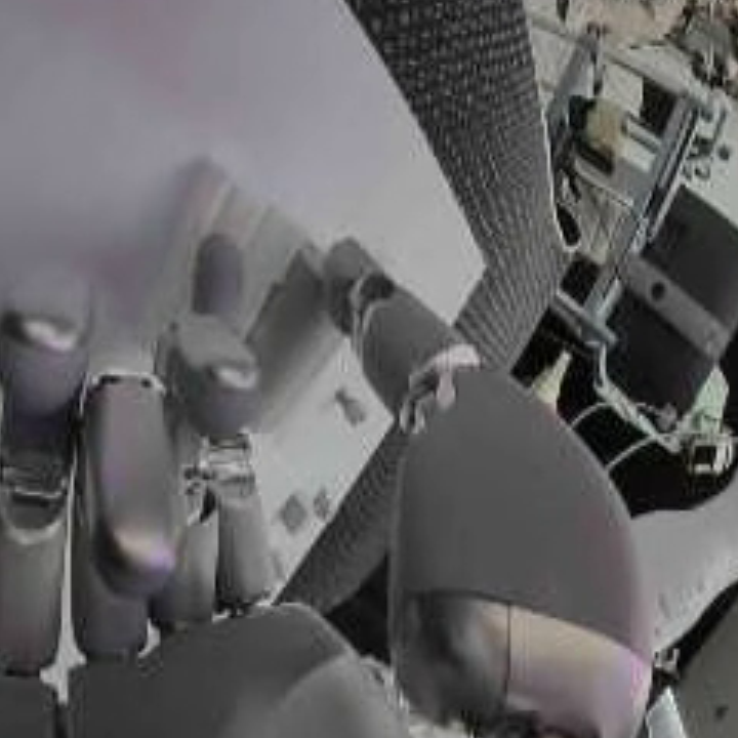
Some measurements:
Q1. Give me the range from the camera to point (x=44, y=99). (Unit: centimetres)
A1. 7.2

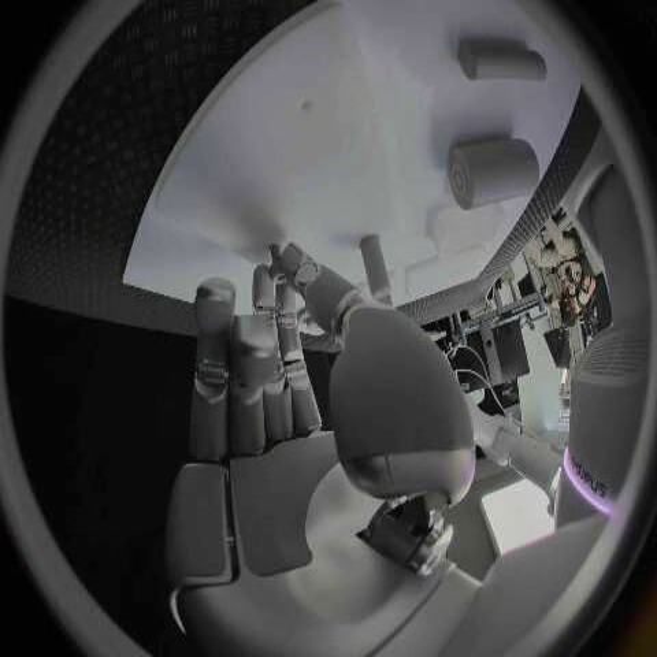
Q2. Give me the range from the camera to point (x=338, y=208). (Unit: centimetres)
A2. 11.3

